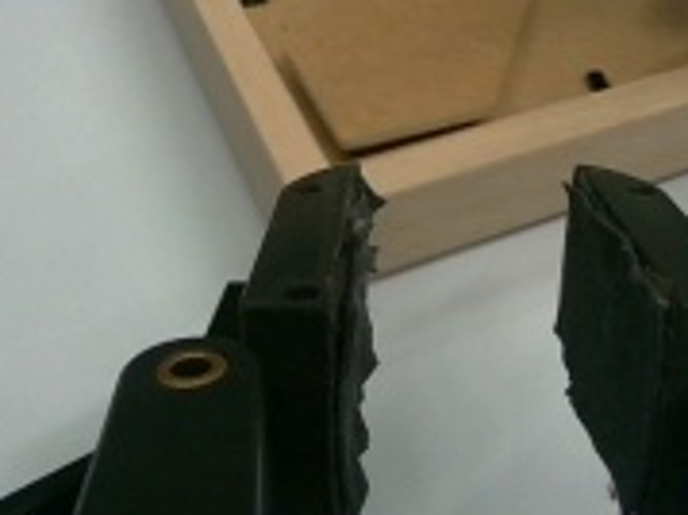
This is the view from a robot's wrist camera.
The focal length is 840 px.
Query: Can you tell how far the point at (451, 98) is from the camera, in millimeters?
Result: roughly 161 mm
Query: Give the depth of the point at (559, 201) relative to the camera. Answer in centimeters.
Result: roughly 17.3 cm
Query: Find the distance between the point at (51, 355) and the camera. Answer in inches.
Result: roughly 6.2 in
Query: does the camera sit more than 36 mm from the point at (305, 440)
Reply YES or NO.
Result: YES
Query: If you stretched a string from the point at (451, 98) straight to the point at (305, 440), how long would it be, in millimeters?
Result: roughly 99 mm
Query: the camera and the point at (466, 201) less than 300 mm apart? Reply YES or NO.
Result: YES
